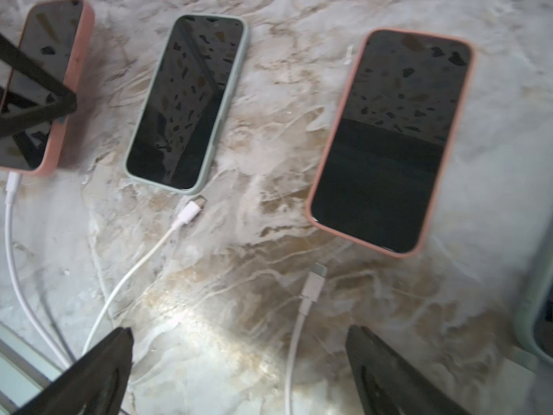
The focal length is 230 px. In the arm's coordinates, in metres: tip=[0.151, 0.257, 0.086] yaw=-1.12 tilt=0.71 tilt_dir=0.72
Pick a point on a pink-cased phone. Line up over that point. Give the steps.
Pink-cased phone: pixel (414, 251)
Spot straight below the gripper: (267, 306)
Error right in the picture ≈ 0.093 m
Error up in the picture ≈ 0.035 m
Picture right, in the arm's axes = (cos(yaw), sin(yaw)) = (cos(-1.12), sin(-1.12)) = (0.436, -0.900)
Picture up, in the arm's axes = (-sin(yaw), cos(yaw)) = (0.900, 0.436)
Move = error right × picture right + error up × picture up = 0.093 × (0.436, -0.900) + 0.035 × (0.900, 0.436) = (0.072, -0.068) m
Target = tip + move = (0.151, 0.257) + (0.072, -0.068) = (0.223, 0.189) m
Distance to move = √(0.072² + (-0.068)²) = 0.099 m
Lined up before the move (within 0.02 m)? 0.099 ≥ 0.02, so no
